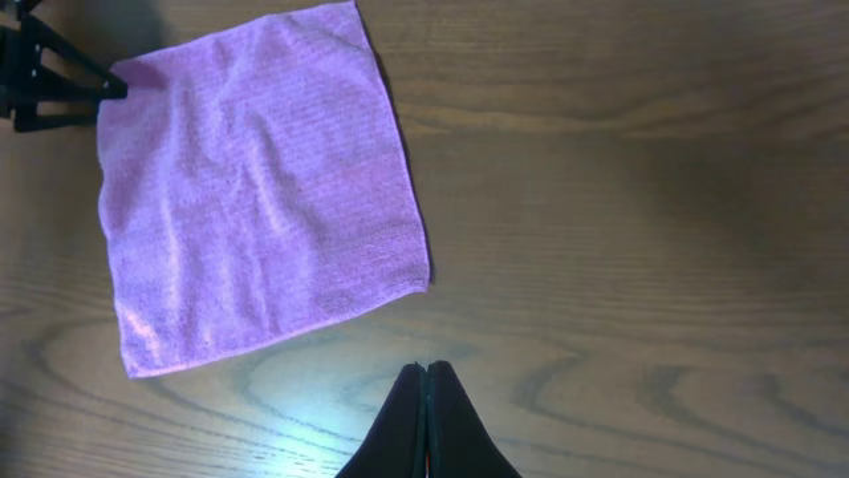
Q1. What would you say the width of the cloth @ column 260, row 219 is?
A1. 29.3 centimetres, roughly.

